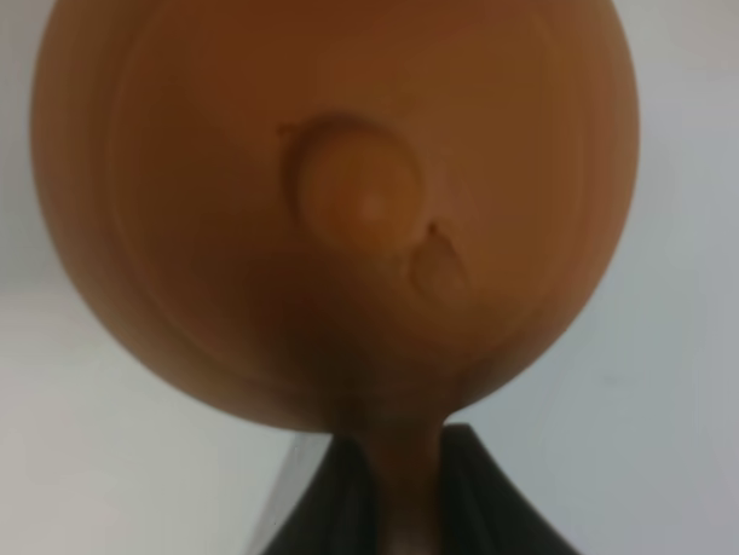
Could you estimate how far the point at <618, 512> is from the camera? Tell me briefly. Depth: 279 millimetres.
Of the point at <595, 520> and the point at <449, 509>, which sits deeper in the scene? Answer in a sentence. It would be the point at <595, 520>.
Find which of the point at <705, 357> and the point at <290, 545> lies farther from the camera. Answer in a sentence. The point at <705, 357> is more distant.
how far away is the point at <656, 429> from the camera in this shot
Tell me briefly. 261 millimetres from the camera.
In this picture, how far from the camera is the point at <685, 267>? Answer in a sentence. It's 232 millimetres away.
